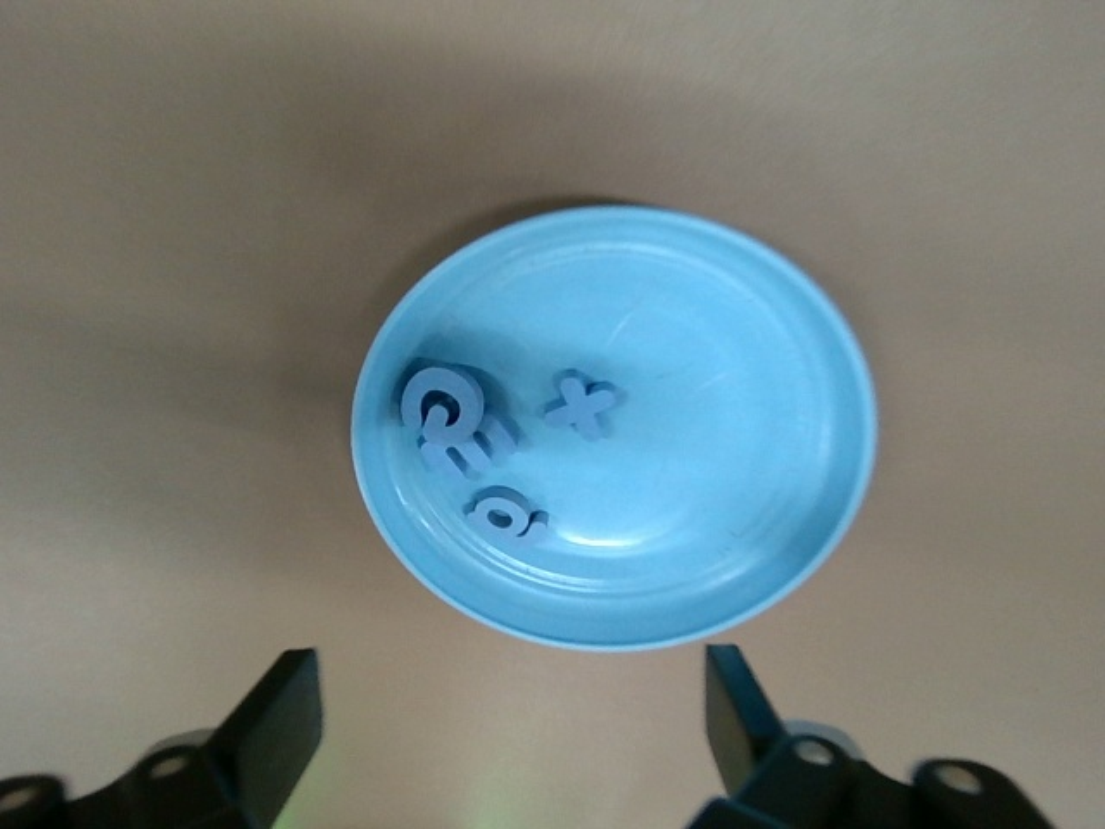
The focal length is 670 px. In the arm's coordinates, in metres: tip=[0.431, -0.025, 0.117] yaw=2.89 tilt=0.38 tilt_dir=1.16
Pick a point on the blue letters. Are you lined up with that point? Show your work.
Blue letters: at (492, 449)
Where the gripper would land: (543, 430)
Gap right in the picture ≈ -0.021 m
Gap up in the picture ≈ -0.008 m
Picture right, in the arm's axes = (cos(yaw), sin(yaw)) = (cos(2.89), sin(2.89)) = (-0.969, 0.249)
Picture up, in the arm's axes = (-sin(yaw), cos(yaw)) = (-0.249, -0.969)
Move = gap right · picture right + gap up · picture up = -0.021 · (-0.969, 0.249) + (-0.008) · (-0.249, -0.969) = (0.022, 0.003) m
Goal = tip + move = (0.431, -0.025) + (0.022, 0.003) = (0.453, -0.022) m
Length of the move = √(0.022² + 0.003²) = 0.022 m
Lined up (within 0.02 m)? 0.022 ≥ 0.02, so no
